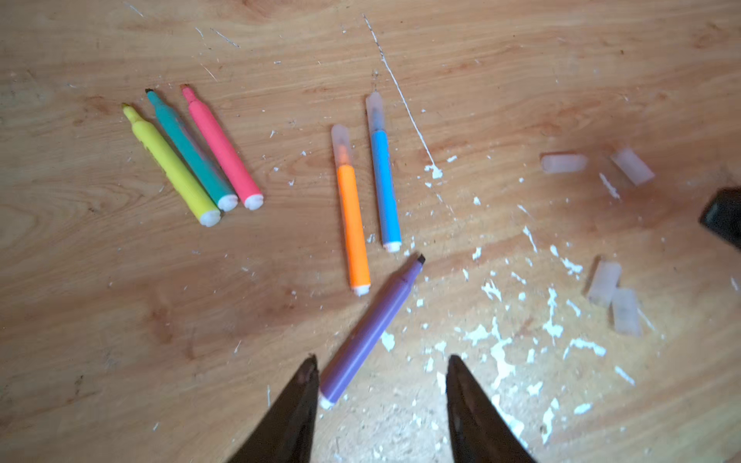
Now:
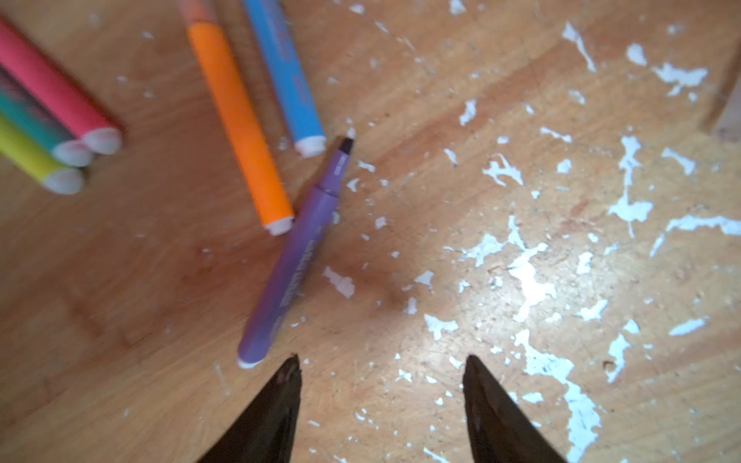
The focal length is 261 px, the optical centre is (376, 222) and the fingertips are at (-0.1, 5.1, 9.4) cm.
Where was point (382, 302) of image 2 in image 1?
[411, 358]
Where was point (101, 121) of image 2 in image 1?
[256, 189]
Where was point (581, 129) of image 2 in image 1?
[530, 278]
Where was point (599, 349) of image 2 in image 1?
[538, 416]
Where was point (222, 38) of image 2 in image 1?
[353, 175]
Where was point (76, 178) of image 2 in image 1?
[218, 217]
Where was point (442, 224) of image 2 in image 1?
[456, 313]
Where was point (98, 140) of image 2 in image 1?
[253, 201]
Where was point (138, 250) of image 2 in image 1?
[238, 279]
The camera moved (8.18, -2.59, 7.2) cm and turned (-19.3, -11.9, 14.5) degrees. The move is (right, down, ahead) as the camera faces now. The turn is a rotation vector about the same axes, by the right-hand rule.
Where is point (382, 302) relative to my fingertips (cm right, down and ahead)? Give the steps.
In image 1: (411, 358)
Lens distortion: small
Corrected for the turn = (411, 358) rotated by (19.3, 11.9, -14.5) degrees = (483, 246)
Shift in x = 483 - 382 = 101 px
Pixels from centre = 483 - 376 = 107 px
Depth = (focal length * move right - pixels from centre * move ahead) / shift = (261 * 8.18 - 107 * 7.2) / 101 = (2134.98 - 770.4) / 101 = 1364.58 / 101 = 13.5 cm
Right of the camera ≈ 0.3 cm
Down from the camera ≈ 3.8 cm
From the fingertips = (right, down, depth) - fingertips = (0.3, 3.8, 13.5) - (-0.1, 5.1, 9.4) = (0.4, -1.3, 4.1) cm
Would closing now pinch that exact spot? no
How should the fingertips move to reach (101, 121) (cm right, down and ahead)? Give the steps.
In image 1: (256, 189)
Lens distortion: small
Corrected for the turn = (256, 189) rotated by (19.3, 11.9, -14.5) degrees = (294, 125)
Shift in x = 294 - 101 = 193 px
Pixels from centre = 294 - 376 = -82 px
Depth = (focal length * move right - pixels from centre * move ahead) / shift = (261 * 8.18 - (-82) * 7.2) / 193 = (2134.98 - (-590.4)) / 193 = 2725.38 / 193 = 14.1 cm
Right of the camera ≈ -15.0 cm
Down from the camera ≈ -5.1 cm
From the fingertips = (right, down, depth) - fingertips = (-15.0, -5.1, 14.1) - (-0.1, 5.1, 9.4) = (-14.9, -10.2, 4.7) cm
Would closing now pinch that exact spot? no
